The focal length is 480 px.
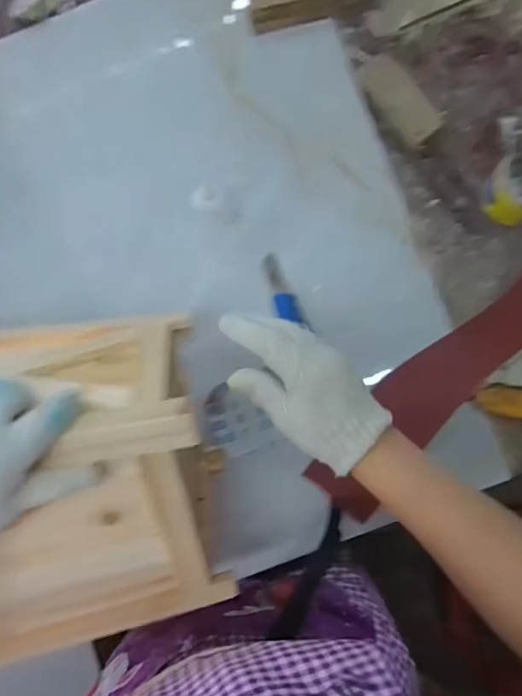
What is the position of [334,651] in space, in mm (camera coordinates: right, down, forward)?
(47, 196, 292)

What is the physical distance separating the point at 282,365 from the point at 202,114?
15.53 inches

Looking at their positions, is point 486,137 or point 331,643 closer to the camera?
point 331,643

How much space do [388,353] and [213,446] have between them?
0.24 metres

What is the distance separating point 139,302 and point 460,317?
0.41 meters

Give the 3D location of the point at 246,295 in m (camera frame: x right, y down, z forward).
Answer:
(-0.018, -0.060, 0.603)

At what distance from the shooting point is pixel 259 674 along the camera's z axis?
0.28 metres

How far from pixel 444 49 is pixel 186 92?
1.069 ft

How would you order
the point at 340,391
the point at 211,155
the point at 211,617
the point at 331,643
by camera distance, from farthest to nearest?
the point at 211,155, the point at 211,617, the point at 340,391, the point at 331,643

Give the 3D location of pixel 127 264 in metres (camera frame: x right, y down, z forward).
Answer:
(-0.163, -0.098, 0.606)

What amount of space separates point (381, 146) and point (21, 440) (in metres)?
0.54

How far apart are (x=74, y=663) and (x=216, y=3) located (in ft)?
3.77

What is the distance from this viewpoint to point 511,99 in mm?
643

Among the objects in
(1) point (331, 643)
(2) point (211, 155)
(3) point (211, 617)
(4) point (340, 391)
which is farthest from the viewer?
(2) point (211, 155)

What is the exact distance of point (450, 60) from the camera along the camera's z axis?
653 millimetres

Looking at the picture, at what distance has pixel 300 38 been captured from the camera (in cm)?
64.0

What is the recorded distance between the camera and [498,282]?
606 millimetres

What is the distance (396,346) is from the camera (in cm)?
60.2

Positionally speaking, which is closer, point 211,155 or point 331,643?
point 331,643

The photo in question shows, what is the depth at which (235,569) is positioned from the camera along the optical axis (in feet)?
1.83

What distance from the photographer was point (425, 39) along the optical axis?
0.66 meters

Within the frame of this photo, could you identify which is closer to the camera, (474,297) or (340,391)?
(340,391)

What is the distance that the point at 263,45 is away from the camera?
2.100 feet
